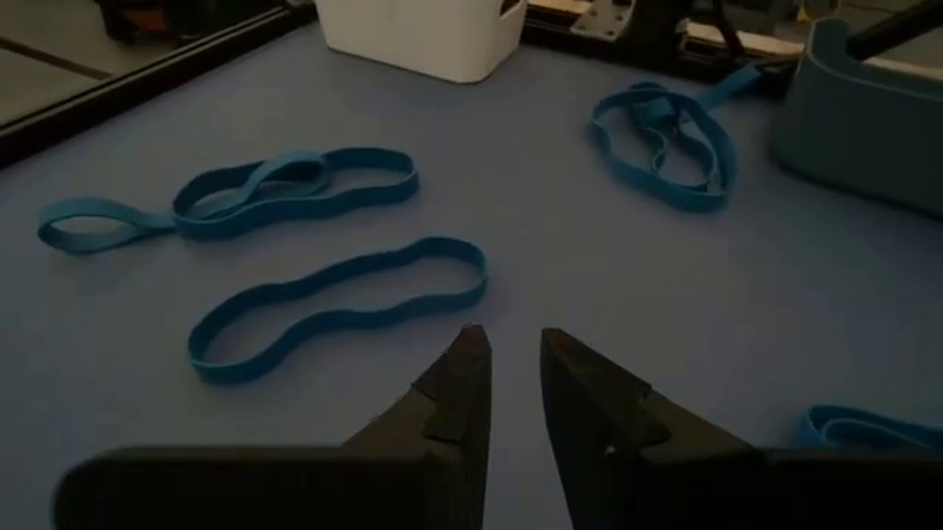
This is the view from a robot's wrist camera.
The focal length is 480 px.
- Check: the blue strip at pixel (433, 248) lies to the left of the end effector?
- Yep
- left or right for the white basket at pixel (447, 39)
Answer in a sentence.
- For alignment with the white basket at pixel (447, 39), the direction of travel is left.
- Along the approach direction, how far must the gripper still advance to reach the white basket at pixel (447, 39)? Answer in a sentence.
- The approach-axis offset between the TCP and the white basket at pixel (447, 39) is 36.8 centimeters.
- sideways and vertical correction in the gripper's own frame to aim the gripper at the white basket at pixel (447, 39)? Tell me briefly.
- Move the gripper 3.7 centimeters left and 10.4 centimeters up.
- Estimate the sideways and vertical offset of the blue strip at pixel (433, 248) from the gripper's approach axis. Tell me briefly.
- It's 3.5 centimeters left and 2.8 centimeters down.
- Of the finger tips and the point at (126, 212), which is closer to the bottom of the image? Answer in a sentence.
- The finger tips are closer to the bottom edge than the point at (126, 212).
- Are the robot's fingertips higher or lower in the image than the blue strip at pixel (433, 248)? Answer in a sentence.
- In the image, the robot's fingertips appear lower than the blue strip at pixel (433, 248).
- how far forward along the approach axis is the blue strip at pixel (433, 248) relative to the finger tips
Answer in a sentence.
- Ignoring sideways offset, the blue strip at pixel (433, 248) is ahead of the fingertips along the gripper's axis by 17.1 centimeters.
